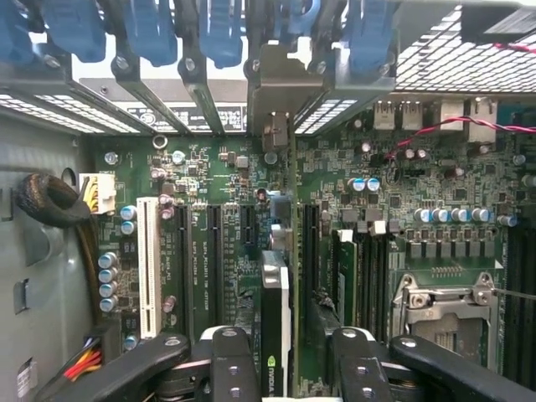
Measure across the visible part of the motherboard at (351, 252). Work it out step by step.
True span ≈ 27.0 cm
Edges: (99, 261), (505, 247)
Apparent span = √((505 - 99)² + (261 - 247)²) = 406 px
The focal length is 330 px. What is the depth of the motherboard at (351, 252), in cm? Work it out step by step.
Depth = focal length × true span / apparent span = 330 × 27.0 / 406 = 21.9 cm
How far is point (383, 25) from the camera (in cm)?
8.9
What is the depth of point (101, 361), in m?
0.189
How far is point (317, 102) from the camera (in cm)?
12.3
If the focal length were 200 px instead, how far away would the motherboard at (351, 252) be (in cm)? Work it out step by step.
Depth = focal length × true span / apparent span = 200 × 27.0 / 406 = 13.3 cm
